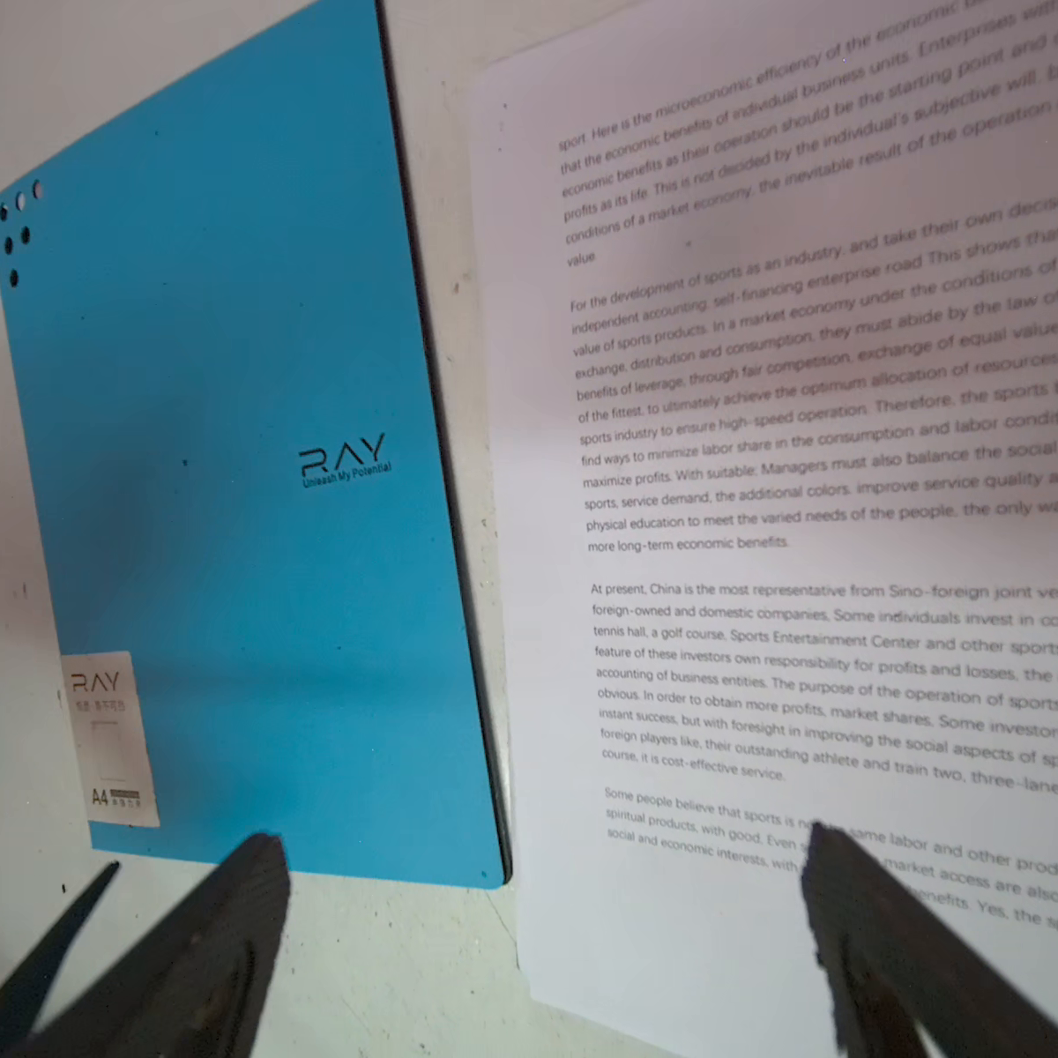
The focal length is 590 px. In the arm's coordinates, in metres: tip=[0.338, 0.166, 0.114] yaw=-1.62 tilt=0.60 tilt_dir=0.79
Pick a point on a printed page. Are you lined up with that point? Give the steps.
Printed page: pixel (949, 292)
Going straight down, the gripper lands at: (677, 677)
Offset right in the image: about 0.065 m
Offset up in the image: about 0.099 m
Image right, in the arm's axes = (cos(yaw), sin(yaw)) = (cos(-1.62), sin(-1.62)) = (-0.049, -0.999)
Image up, in the arm's axes = (-sin(yaw), cos(yaw)) = (0.999, -0.049)
Move = offset right * image right + offset up * image up = 0.065 * (-0.049, -0.999) + 0.099 * (0.999, -0.049) = (0.096, -0.070) m
Target = tip + move = (0.338, 0.166) + (0.096, -0.070) = (0.434, 0.096) m
Distance to move = sqrt(0.096^2 + (-0.070)^2) = 0.119 m
Lined up (within 0.02 m)? 0.119 >= 0.02, so no
